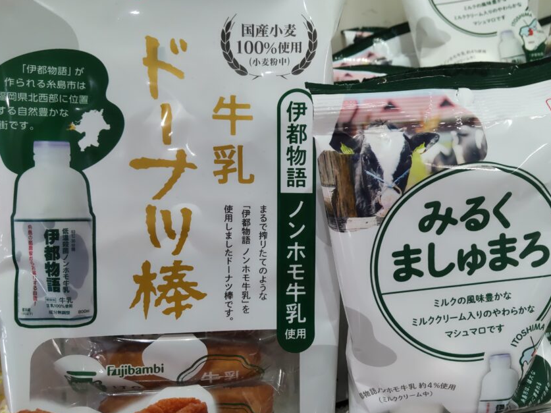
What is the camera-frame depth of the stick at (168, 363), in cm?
23.5
